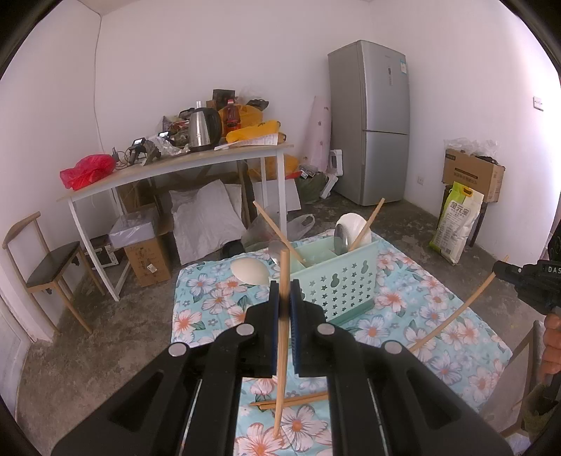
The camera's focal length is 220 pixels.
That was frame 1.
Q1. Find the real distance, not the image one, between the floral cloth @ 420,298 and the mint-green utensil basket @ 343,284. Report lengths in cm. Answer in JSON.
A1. {"value_cm": 21.6}

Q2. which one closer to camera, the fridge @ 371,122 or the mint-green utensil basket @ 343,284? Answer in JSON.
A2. {"value": "mint-green utensil basket"}

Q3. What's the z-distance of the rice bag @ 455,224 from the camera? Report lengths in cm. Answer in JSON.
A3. {"value_cm": 108.2}

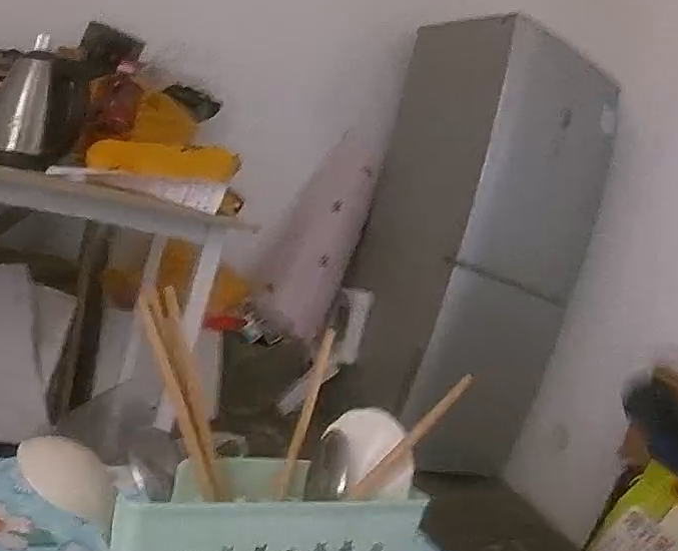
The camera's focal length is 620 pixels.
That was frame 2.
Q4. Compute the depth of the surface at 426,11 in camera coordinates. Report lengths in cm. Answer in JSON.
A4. {"value_cm": 239.7}

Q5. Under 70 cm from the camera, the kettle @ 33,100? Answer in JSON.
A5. {"value": false}

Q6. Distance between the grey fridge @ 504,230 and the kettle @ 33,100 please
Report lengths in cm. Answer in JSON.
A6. {"value_cm": 149.8}

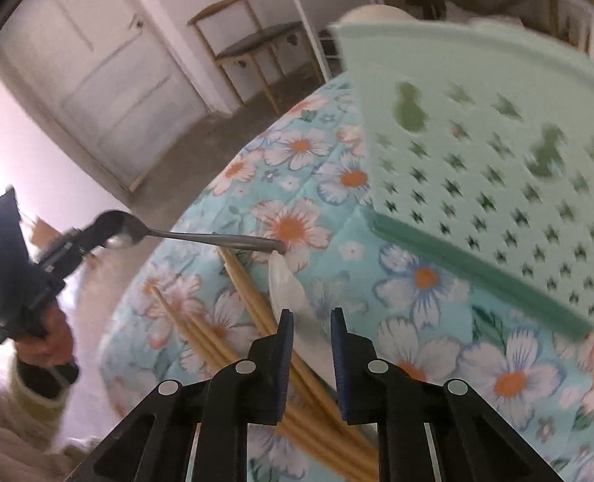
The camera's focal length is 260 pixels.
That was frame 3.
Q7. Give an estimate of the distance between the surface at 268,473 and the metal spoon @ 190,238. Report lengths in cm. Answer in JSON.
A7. {"value_cm": 18.1}

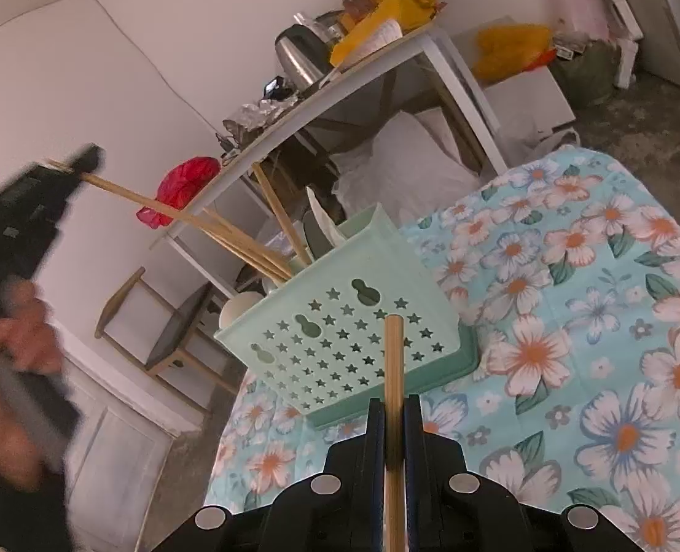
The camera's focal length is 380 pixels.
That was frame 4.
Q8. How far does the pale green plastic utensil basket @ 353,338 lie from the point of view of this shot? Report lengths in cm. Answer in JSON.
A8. {"value_cm": 28.8}

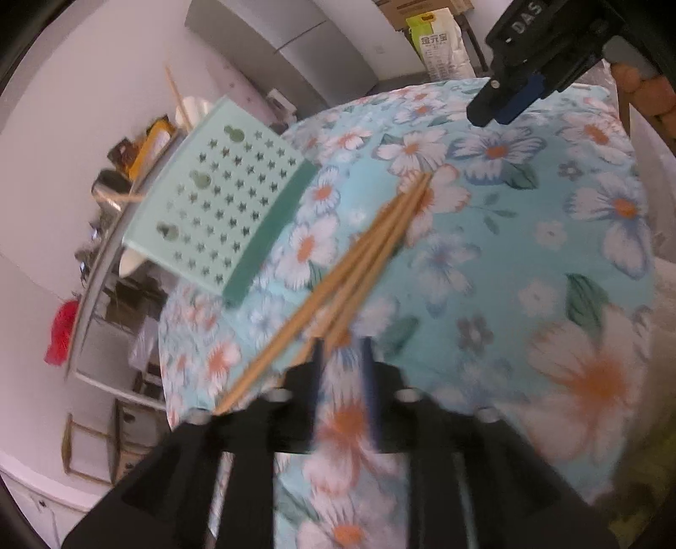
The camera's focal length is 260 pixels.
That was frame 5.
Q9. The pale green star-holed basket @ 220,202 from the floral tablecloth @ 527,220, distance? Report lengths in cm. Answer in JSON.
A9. {"value_cm": 24.8}

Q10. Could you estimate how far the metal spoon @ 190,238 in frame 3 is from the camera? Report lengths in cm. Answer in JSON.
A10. {"value_cm": 19.2}

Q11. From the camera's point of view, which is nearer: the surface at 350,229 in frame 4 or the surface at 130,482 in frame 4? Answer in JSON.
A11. {"value": "surface at 350,229 in frame 4"}

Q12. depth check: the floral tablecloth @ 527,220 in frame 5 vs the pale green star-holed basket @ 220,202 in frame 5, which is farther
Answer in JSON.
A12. {"value": "pale green star-holed basket"}

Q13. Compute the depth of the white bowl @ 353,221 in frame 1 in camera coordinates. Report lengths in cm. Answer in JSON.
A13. {"value_cm": 31.8}

